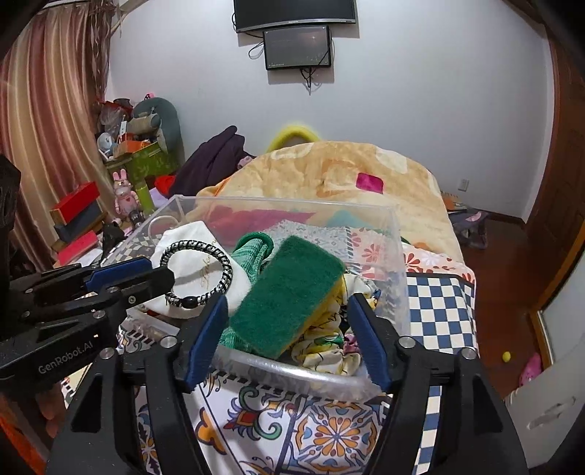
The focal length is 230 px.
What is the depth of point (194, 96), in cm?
130.5
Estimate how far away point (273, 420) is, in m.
0.130
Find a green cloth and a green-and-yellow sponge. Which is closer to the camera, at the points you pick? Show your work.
Green cloth: at (255, 246), depth ≈ 19.6 cm
Green-and-yellow sponge: at (279, 307), depth ≈ 10.8 cm
Comparison: 10.8 < 19.6
Closer: green-and-yellow sponge
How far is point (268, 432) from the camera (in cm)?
12.2
